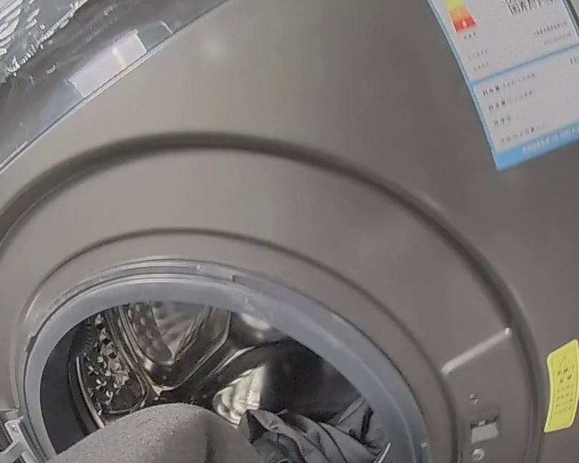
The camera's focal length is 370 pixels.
> What's the camera's distance to the spot at column 349, row 319, in centimeters?
About 19.4 centimeters.
> How far off is the spot at column 349, row 319 from the spot at column 125, row 383, in centimeters?
About 46.5 centimeters.
> The spot at column 455, row 186 is how far from the camera, in centimeters?
About 16.9 centimeters.
